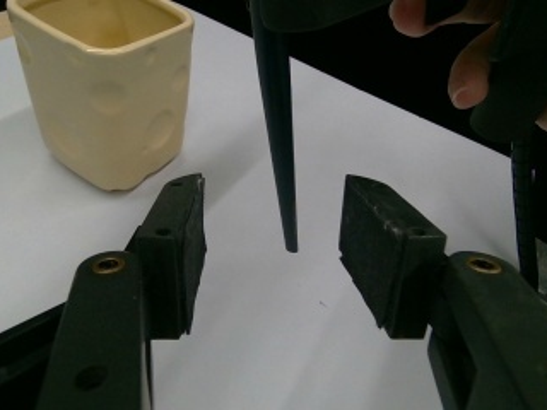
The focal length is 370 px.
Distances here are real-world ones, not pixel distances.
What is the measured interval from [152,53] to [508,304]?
0.648 feet

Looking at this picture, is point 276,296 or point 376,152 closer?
point 276,296

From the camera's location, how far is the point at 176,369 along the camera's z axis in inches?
7.61

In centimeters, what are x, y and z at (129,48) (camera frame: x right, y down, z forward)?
(-7.4, -8.0, 18.4)

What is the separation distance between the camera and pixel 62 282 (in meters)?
0.21

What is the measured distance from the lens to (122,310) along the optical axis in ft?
0.20

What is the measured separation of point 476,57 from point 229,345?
0.601 ft

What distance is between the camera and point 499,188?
372 millimetres

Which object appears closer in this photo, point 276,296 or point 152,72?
point 152,72

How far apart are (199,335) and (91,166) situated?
0.13 meters

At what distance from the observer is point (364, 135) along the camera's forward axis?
377 mm

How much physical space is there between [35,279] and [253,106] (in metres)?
0.24

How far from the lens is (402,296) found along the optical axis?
0.09 meters

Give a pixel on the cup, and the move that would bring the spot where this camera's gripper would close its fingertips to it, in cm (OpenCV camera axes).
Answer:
[105,84], offset (-9.1, -6.5, 7.7)

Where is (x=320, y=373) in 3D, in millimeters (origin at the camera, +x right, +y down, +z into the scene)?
(26, 96, 212)

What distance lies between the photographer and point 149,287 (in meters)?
0.08

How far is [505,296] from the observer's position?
6.8cm
